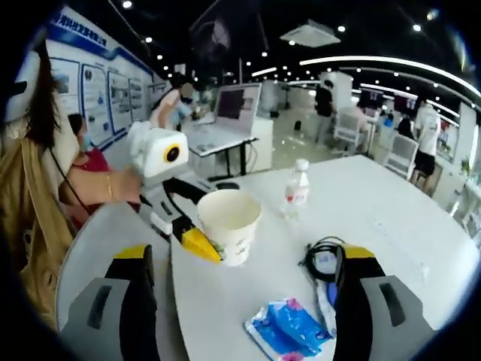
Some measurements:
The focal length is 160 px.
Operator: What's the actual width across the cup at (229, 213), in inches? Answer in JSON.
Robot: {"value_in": 2}
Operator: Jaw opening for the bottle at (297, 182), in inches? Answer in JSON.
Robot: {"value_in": 2}
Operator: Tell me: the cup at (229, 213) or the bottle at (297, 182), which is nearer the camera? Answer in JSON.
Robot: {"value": "cup"}
